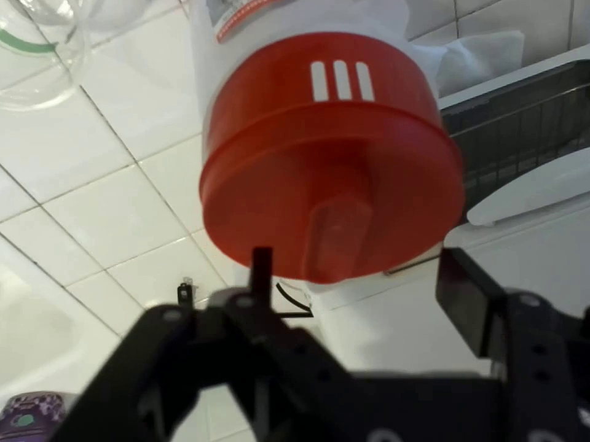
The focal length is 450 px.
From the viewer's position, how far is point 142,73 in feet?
1.283

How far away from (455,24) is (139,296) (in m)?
0.469

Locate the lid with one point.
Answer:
(324, 153)

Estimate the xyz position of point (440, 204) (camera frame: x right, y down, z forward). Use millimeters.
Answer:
(60, -7, 189)

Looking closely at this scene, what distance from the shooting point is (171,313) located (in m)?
0.112

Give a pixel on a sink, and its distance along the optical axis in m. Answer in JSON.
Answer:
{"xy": [5, 318], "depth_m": 0.745}

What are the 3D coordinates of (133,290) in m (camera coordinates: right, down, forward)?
(-0.204, 0.088, 0.559)

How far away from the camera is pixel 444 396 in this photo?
0.091 metres

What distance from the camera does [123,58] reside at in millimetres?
379

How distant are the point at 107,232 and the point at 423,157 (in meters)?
0.413

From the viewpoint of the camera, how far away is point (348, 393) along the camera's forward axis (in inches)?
3.17

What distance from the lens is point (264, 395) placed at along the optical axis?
103 mm

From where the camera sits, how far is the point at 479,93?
43.7cm

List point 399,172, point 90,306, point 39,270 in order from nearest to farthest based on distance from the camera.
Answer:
point 399,172
point 39,270
point 90,306

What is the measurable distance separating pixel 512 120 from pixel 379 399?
1.353 feet

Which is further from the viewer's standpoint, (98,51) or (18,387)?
(18,387)

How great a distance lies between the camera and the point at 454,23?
42.7 cm

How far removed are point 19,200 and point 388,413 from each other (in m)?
0.471
